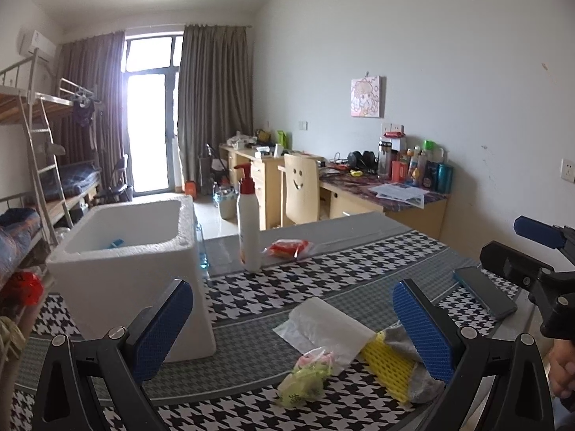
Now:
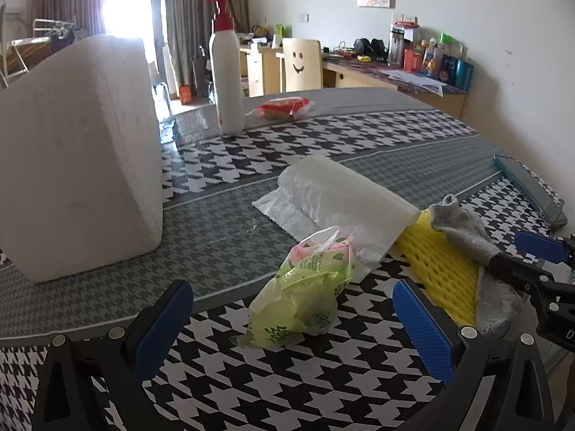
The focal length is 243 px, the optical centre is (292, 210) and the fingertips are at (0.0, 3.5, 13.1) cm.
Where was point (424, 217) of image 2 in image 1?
[380, 336]
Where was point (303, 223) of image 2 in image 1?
[304, 343]
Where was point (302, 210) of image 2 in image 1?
[304, 335]
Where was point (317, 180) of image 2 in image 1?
[313, 317]
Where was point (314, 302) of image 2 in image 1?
[311, 384]
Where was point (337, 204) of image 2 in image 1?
[325, 332]
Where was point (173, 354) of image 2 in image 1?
[232, 413]
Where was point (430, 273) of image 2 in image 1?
[380, 369]
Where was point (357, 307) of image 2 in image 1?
[335, 388]
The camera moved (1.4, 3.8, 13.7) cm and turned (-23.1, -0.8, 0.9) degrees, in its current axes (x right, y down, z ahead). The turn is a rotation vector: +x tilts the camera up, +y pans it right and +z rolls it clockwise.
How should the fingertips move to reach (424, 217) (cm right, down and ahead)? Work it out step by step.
Same point in image 1: (380, 336)
Lens distortion: too large to triangulate
Estimated depth ≈ 18.6 cm
Right of the camera ≈ 11.3 cm
Down from the camera ≈ 0.6 cm
From the fingertips = (right, down, depth) − fingertips = (11.3, 0.6, 18.6) − (0.0, 3.5, 13.1) = (11.3, -2.9, 5.5) cm
Between the fingers? no
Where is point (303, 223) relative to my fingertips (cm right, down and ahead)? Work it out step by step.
Same point in image 1: (304, 343)
Lens distortion: too large to triangulate
Estimated depth ≈ 19.1 cm
Right of the camera = (x − centre x) × depth / focal length = (303 − 292) × 19.1 / 243 = 0.9 cm
Down from the camera = (y − centre y) × depth / focal length = (223 − 210) × 19.1 / 243 = 1.0 cm
From the fingertips = (right, down, depth) − fingertips = (0.9, 1.0, 19.1) − (0.0, 3.5, 13.1) = (0.9, -2.5, 6.0) cm
Between the fingers? no
